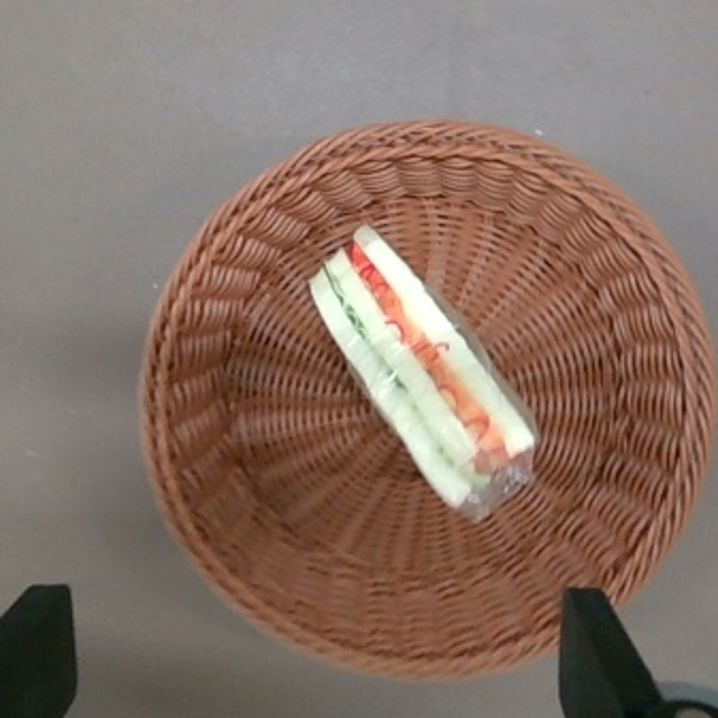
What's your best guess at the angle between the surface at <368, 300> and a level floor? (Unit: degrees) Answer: 46 degrees.
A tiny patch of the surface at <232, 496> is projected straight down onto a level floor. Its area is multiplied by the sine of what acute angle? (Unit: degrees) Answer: 32 degrees.
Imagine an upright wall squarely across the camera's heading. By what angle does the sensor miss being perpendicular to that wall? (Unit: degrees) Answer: 11 degrees.
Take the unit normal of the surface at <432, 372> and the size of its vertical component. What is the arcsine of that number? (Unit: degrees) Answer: 48 degrees.
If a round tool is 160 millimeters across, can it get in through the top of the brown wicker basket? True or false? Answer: True.
